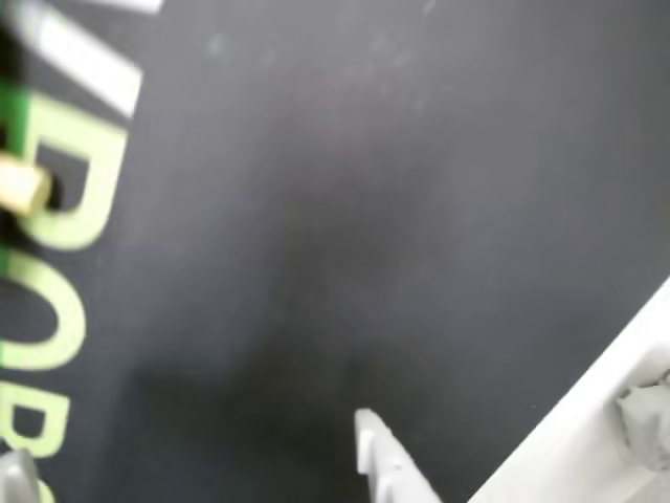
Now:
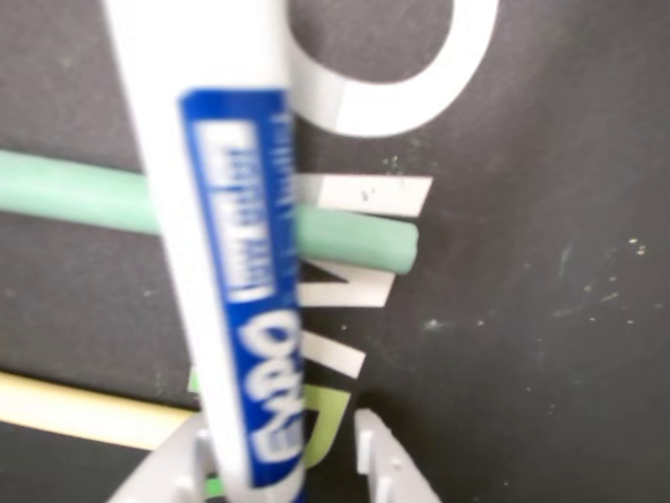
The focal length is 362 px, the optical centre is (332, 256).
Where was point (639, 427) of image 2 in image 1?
[435, 248]
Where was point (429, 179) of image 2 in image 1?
out of view
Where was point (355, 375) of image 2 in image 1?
[129, 117]
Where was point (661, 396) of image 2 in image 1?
[453, 212]
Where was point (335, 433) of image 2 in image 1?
[113, 198]
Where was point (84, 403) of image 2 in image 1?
out of view
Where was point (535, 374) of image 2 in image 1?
[326, 155]
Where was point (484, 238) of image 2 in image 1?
out of view
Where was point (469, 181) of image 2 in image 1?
out of view
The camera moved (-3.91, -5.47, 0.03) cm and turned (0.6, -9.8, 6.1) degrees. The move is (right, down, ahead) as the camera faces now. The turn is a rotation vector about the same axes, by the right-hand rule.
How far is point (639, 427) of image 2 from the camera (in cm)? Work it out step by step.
Match in image 1: (435, 248)
Lens distortion: small
With the camera's turn undone = (435, 248) rotated by (-0.6, 9.8, -6.1) degrees = (505, 236)
Shift in y = 236 - 427 = -191 px
Pixels from centre = 236 - 256 = -20 px
Depth = (focal length * move down - pixels from centre * move ahead) / shift = (362 * (-5.47) - (-20) * 0.03) / (-191) = (-1980.14 - (-0.6)) / (-191) = -1979.54 / (-191) = 10.4 cm
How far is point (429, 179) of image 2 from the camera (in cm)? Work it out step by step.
Match in image 1: out of view, so can't triangulate
Depth by eye ≈ 6.8 cm
